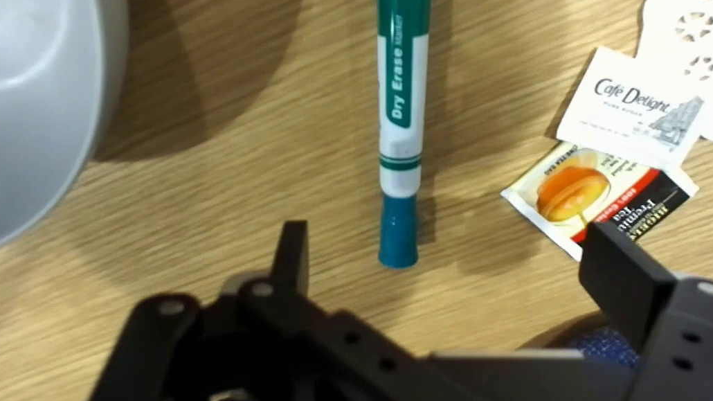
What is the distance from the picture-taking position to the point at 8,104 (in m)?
0.199

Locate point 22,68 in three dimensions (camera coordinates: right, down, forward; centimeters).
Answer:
(-13.1, -5.2, 19.5)

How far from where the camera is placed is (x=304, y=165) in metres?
0.222

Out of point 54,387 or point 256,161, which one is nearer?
point 256,161

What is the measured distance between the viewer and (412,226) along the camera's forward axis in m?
0.219

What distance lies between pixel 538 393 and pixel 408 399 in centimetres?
2.7

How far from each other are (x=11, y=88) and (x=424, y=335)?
0.220m

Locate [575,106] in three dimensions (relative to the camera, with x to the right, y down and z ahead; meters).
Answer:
(0.088, -0.038, 0.205)

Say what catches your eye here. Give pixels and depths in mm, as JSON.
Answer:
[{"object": "wood-coloured table", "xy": [234, 202], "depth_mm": 231}, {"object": "tea bag", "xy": [572, 194], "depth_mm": 226}]

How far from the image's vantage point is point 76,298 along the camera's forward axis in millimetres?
259

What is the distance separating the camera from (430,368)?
0.083m

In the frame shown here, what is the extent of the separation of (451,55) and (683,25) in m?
0.086

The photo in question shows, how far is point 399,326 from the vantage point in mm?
268

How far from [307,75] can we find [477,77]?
68mm

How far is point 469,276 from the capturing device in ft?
0.825

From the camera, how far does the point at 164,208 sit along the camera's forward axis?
0.764ft

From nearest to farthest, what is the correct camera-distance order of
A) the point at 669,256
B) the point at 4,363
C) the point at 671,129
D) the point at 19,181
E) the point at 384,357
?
the point at 384,357 → the point at 19,181 → the point at 671,129 → the point at 669,256 → the point at 4,363

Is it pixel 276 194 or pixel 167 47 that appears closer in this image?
pixel 167 47
